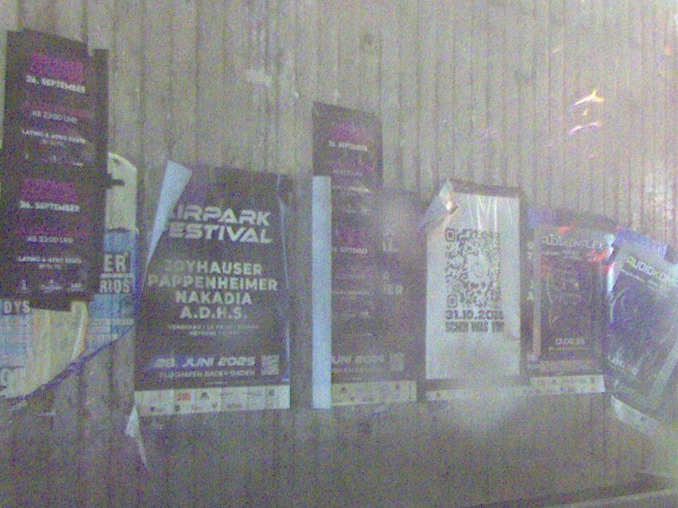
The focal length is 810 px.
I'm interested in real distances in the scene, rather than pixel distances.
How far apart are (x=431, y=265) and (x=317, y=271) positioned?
0.62 metres

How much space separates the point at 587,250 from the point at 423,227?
1.01 meters

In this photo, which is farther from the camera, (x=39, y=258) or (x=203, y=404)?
(x=203, y=404)

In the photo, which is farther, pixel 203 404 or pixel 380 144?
pixel 380 144

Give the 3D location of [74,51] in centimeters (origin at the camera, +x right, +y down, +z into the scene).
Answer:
(-83, -61, 256)

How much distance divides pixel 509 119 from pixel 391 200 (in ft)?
2.59

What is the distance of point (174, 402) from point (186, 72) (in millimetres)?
1101

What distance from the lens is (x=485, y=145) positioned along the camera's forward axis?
3630mm

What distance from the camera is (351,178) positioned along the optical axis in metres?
3.20

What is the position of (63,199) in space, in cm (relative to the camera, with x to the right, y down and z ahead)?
(-88, -17, 255)

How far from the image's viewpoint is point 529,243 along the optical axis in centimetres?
375

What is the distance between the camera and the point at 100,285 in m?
2.60

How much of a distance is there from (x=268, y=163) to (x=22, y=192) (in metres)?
0.89

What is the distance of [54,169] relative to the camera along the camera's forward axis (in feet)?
8.30

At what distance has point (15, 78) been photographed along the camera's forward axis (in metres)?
2.49

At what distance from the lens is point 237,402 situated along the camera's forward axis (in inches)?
112

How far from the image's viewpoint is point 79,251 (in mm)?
2521

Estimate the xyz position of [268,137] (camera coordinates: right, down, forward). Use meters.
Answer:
(-0.26, -0.41, 3.00)

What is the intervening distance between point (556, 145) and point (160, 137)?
6.55ft

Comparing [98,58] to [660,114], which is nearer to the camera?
[98,58]

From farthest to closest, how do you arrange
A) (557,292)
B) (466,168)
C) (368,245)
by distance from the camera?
(557,292), (466,168), (368,245)

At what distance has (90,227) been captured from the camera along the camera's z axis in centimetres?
260

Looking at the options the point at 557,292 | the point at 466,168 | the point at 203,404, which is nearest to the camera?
the point at 203,404
